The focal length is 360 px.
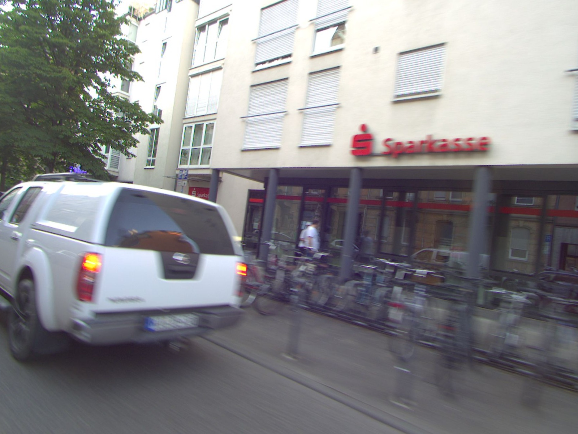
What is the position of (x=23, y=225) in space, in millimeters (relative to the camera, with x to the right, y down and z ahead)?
(-2954, 91, 4021)

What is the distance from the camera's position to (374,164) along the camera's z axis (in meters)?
9.45

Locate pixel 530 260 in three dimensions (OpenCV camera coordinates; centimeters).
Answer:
(587, 102, 854)

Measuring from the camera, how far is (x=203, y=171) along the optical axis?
18.8 meters

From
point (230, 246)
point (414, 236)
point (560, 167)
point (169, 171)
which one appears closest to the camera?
point (230, 246)

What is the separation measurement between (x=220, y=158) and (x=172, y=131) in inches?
367

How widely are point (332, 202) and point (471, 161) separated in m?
5.12

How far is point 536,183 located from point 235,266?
8.13 metres

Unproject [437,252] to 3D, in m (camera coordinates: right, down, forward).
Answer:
(4.27, 1.00, 10.16)

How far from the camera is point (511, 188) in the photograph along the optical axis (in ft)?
29.0

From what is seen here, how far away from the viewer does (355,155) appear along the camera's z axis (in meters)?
9.71

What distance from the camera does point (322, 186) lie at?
41.5 ft

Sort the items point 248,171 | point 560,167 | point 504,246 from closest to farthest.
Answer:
point 560,167, point 504,246, point 248,171

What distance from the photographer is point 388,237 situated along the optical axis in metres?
30.0

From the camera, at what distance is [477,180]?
25.7ft

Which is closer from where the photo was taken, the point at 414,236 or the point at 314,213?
the point at 414,236

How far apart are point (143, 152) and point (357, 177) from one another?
57.6 feet

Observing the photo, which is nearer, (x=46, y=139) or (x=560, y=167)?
(x=560, y=167)

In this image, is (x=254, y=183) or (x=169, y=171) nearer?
(x=254, y=183)

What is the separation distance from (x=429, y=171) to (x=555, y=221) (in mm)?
3145

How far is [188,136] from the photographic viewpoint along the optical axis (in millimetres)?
21465

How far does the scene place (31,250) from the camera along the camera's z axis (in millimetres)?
3638

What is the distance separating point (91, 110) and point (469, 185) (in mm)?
15403
